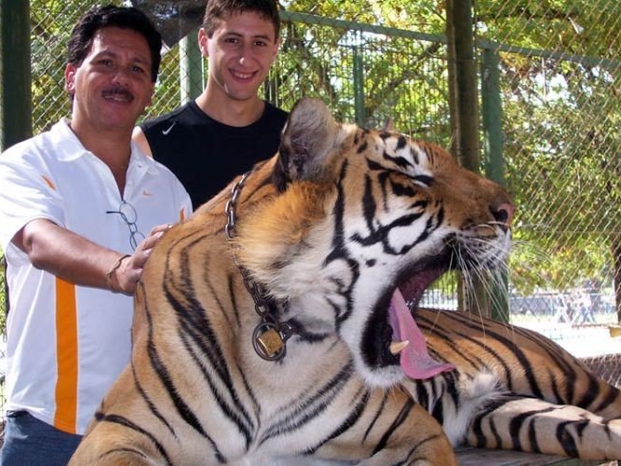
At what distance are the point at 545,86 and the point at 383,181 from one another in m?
3.65

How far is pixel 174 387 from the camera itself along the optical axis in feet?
6.45

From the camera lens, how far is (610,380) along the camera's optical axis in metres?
5.86

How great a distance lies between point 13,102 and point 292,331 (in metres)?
1.46

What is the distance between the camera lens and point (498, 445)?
8.88ft

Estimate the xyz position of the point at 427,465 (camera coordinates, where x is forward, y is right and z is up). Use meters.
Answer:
(2.10, 0.29, -0.58)

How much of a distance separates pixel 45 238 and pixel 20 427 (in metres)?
0.63

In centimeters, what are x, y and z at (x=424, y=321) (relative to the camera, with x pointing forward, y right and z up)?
(291, 39, -30)

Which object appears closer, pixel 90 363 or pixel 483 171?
pixel 90 363

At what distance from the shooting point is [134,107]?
2.70 metres

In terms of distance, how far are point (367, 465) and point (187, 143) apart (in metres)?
1.53

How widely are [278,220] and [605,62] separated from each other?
4.44m

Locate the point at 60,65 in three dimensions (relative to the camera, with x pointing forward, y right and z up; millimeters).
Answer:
(4473, -1333, 889)

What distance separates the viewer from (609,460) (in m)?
2.52

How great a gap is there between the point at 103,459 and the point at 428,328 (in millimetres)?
1372

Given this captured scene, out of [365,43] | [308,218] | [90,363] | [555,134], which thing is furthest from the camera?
[555,134]

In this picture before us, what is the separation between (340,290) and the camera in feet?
6.67

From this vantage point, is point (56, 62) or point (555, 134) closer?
point (56, 62)

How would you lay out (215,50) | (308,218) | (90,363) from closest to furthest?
(308,218), (90,363), (215,50)

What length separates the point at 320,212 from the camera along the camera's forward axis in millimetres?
1997

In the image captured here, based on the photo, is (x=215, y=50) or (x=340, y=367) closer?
(x=340, y=367)

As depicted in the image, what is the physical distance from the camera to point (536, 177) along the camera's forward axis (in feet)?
17.4

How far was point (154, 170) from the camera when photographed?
9.02 ft
